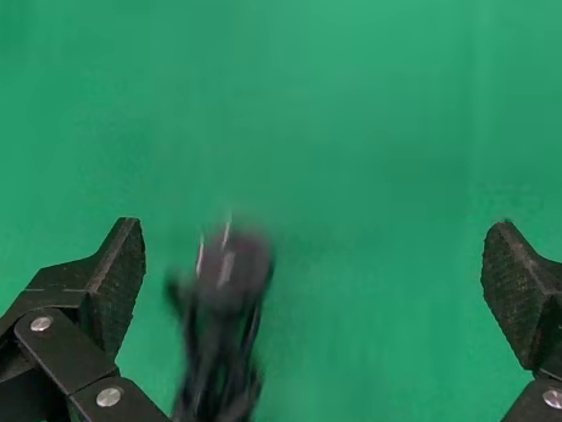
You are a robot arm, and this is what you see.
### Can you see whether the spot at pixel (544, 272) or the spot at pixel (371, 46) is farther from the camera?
spot at pixel (371, 46)

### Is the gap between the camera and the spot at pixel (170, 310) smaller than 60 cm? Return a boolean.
true

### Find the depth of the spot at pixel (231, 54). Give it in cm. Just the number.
29.5

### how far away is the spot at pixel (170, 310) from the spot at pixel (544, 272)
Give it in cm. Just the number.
19.9

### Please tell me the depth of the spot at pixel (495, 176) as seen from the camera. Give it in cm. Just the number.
30.0

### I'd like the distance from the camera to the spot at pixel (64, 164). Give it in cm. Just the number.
28.2

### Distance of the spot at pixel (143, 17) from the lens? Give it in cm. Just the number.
29.3

